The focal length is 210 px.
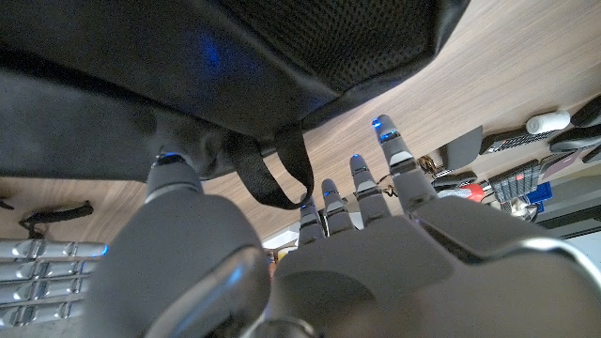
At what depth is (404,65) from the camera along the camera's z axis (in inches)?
4.11

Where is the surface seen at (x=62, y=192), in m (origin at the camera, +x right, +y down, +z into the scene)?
(-0.322, 0.017, 0.280)

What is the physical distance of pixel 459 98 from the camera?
0.861ft

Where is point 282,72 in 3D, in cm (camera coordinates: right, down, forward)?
(-1.0, -4.9, 10.5)

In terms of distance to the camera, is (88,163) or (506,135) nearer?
(88,163)

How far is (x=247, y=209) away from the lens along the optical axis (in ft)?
1.364

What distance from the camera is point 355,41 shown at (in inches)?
4.08

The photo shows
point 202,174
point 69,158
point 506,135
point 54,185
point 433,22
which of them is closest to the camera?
point 433,22

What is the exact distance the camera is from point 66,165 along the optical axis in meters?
0.123

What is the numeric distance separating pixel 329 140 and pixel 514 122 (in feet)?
1.373

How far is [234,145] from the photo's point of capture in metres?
0.182

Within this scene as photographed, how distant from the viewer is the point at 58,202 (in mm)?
294

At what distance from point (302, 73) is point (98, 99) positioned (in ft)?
0.374

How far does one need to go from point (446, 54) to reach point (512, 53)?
0.080m

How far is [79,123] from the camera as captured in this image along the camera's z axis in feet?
0.381

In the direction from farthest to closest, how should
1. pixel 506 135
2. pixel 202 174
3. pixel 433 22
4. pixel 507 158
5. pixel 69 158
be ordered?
pixel 507 158
pixel 506 135
pixel 202 174
pixel 69 158
pixel 433 22

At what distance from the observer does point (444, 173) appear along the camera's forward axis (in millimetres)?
515

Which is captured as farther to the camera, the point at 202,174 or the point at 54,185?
the point at 54,185

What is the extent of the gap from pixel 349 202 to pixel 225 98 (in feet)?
1.684

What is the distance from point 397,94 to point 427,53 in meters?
0.155

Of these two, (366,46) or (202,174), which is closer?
(366,46)

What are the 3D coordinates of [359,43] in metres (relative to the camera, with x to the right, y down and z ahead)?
(0.029, -0.062, 0.104)

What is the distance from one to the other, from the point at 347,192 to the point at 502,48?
0.289m
